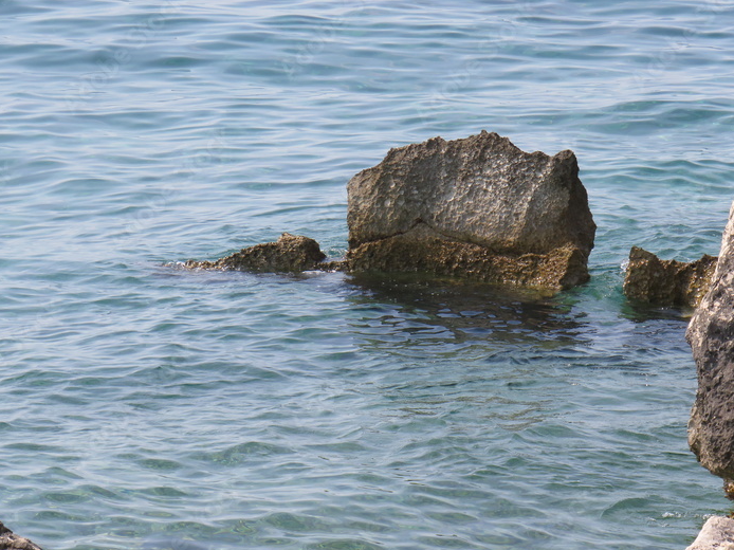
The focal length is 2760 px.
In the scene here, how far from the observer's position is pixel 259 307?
25813 millimetres

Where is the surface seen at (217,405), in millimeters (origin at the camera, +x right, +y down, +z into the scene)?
(-1159, 1012, 21361)

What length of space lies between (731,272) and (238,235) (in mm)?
15555

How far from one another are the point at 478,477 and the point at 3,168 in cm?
1913

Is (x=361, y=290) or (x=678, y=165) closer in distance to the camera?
(x=361, y=290)

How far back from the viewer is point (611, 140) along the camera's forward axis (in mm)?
38239

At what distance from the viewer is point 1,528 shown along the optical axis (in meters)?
11.3

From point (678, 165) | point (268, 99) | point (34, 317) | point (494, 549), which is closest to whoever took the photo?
point (494, 549)

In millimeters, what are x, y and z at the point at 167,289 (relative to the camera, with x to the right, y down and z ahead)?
(-1974, 141, 27310)

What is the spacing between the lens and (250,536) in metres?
16.6

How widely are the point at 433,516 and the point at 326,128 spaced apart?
898 inches

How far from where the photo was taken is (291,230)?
31249mm

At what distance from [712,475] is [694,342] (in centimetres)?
232

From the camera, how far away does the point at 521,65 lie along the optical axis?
44783 millimetres

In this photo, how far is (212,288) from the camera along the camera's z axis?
27117mm

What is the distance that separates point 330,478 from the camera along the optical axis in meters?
18.4

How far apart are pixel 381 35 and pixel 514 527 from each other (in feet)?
105

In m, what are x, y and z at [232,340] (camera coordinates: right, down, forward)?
(-1.19, 0.57, 24.28)

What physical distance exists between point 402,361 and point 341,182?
38.8ft

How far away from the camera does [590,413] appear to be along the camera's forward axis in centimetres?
2060

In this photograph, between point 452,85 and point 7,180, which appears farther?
point 452,85

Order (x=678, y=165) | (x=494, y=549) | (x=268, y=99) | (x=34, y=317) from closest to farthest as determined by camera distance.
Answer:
(x=494, y=549), (x=34, y=317), (x=678, y=165), (x=268, y=99)

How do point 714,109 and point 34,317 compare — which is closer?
point 34,317
